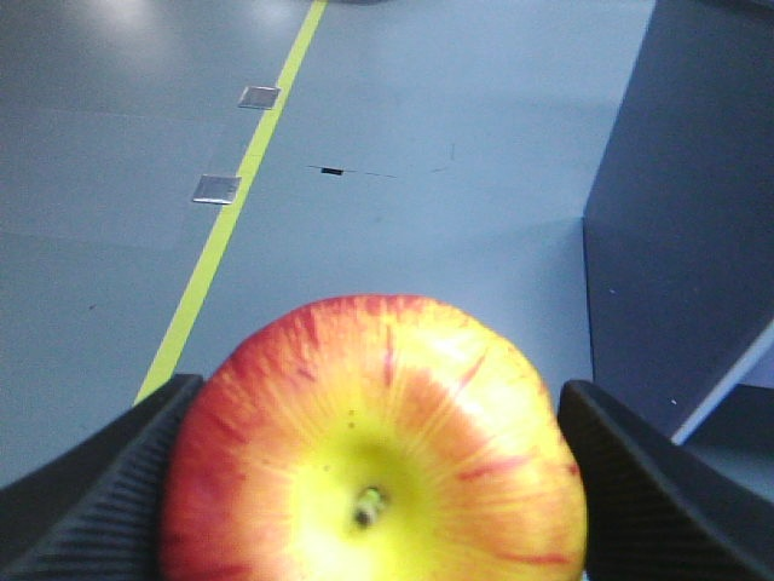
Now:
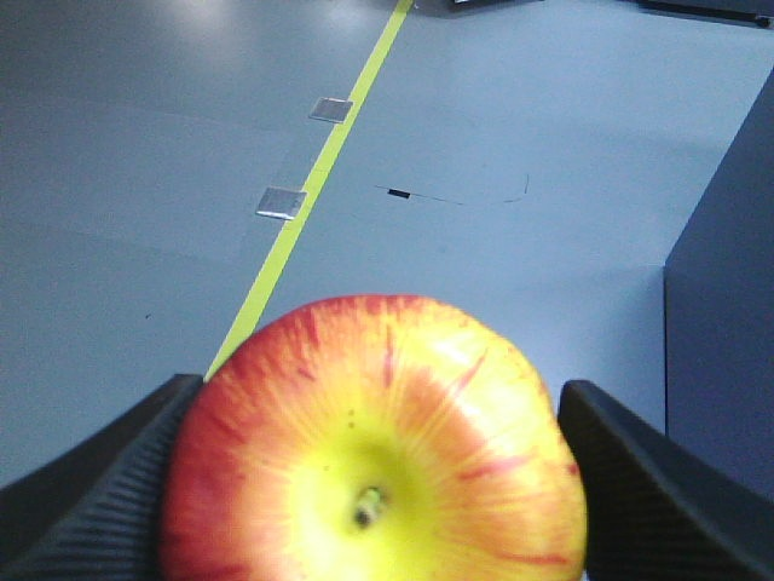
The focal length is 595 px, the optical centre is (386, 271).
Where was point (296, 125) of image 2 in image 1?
[226, 114]
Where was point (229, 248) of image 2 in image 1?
[167, 236]
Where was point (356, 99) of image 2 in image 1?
[283, 86]
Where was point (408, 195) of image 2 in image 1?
[341, 172]
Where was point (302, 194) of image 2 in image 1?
[237, 179]
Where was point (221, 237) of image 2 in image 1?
[159, 227]
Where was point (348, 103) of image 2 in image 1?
[276, 90]
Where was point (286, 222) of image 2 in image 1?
[223, 206]
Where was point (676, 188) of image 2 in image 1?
[589, 147]
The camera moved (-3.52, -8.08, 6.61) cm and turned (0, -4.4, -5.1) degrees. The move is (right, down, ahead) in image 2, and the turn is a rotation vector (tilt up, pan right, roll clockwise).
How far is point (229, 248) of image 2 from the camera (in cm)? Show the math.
Same point in image 1: (167, 236)
Lens distortion: small
Corrected for the turn = (167, 236) rotated by (0, 4.4, 5.1) degrees = (221, 220)
Shift in y = 220 - 248 = -28 px
Pixels from centre = 220 - 271 = -51 px
Depth = (focal length × move down - pixels from centre × move ahead) / shift = (595 × (-8.08) - (-51) × 6.61) / (-28) = (-4807.6 - (-337.11)) / (-28) = -4470.49 / (-28) = 159.7 cm
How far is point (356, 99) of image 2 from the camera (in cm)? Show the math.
Same point in image 1: (283, 86)
Lens distortion: small
Corrected for the turn = (283, 86) rotated by (0, 4.4, 5.1) degrees = (346, 81)
Shift in y = 81 - 99 = -18 px
Pixels from centre = 81 - 271 = -190 px
Depth = (focal length × move down - pixels from centre × move ahead) / shift = (595 × (-8.08) - (-190) × 6.61) / (-18) = (-4807.6 - (-1255.9)) / (-18) = -3551.7 / (-18) = 197.3 cm
